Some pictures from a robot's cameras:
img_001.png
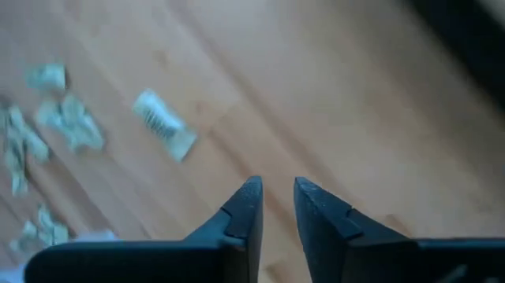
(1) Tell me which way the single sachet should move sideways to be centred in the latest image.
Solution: Right.
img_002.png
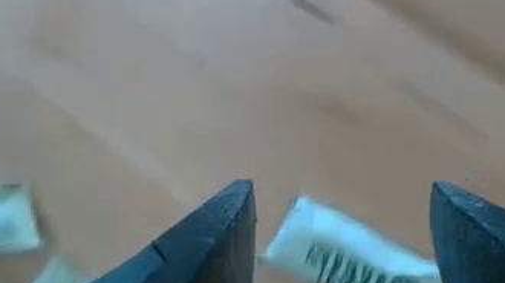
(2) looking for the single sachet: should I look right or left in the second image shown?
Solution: Right.
